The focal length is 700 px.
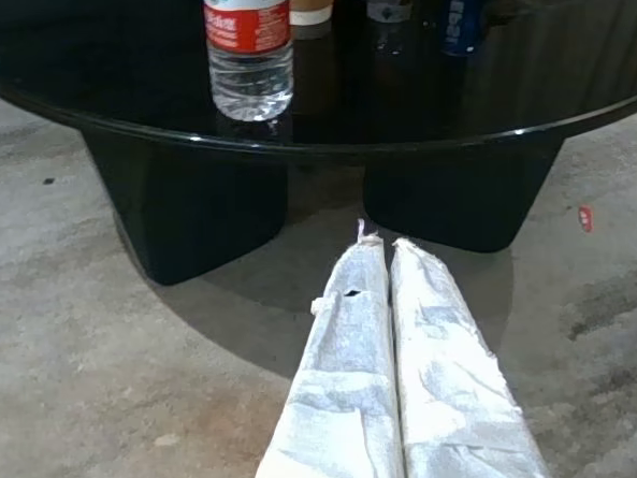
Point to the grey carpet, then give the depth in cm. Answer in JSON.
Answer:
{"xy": [60, 419], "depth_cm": 84.9}

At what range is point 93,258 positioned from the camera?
1071mm

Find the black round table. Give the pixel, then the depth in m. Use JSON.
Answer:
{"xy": [83, 42], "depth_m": 0.677}

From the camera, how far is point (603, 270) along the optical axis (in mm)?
1062

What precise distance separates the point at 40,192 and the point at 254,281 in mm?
434

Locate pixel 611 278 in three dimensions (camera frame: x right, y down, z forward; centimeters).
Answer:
(44.5, 6.2, 105.0)

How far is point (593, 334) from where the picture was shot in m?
0.962

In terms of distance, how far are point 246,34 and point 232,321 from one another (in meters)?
0.542

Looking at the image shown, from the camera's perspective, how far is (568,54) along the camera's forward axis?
0.670 metres

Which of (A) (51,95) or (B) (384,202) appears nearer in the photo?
(A) (51,95)

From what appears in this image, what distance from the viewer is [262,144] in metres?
0.534

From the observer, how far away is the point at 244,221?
1.032 meters

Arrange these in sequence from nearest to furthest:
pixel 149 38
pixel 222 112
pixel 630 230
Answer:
pixel 222 112 < pixel 149 38 < pixel 630 230

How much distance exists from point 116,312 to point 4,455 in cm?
25.1

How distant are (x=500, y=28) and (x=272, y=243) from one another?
1.692 feet

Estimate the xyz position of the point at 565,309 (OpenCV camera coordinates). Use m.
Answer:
(0.357, 0.104, 0.997)

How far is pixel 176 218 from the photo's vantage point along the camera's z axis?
37.13 inches

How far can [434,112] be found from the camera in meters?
0.581

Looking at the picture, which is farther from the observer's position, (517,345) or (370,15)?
(517,345)
